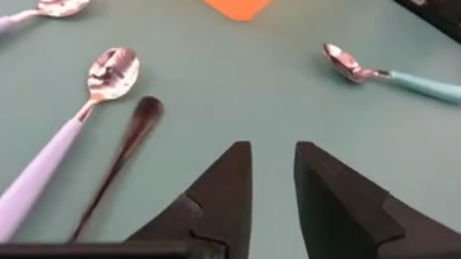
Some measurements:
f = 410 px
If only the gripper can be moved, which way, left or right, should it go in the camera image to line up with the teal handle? Right.
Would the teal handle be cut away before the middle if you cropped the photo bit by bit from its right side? Yes.
